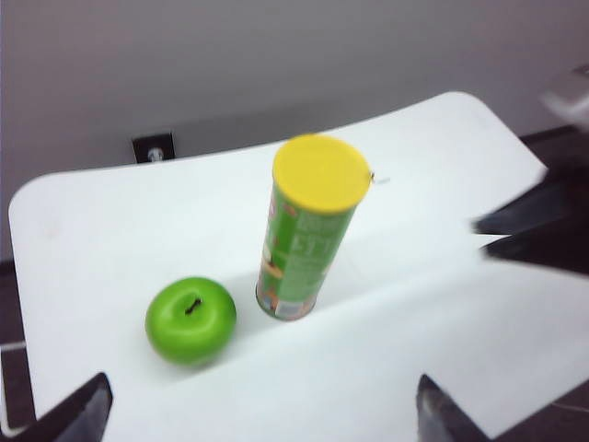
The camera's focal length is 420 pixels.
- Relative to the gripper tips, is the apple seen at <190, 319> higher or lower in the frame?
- higher
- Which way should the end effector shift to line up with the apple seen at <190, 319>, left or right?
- left
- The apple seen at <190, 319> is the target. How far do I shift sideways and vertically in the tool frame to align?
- left by 9.1 cm, down by 17.2 cm
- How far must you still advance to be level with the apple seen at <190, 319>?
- 21.2 cm
